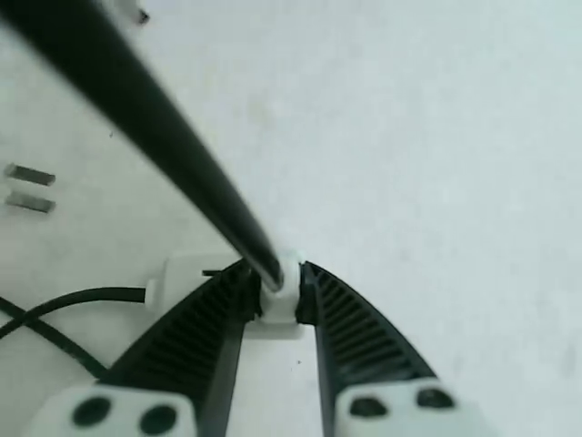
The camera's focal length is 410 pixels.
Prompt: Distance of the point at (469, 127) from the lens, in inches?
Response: Approximately 7 inches.

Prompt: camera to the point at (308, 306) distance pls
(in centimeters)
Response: Approximately 12 centimeters.

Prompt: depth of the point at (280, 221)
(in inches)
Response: Approximately 7 inches.

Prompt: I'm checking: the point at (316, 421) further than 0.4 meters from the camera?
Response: No.

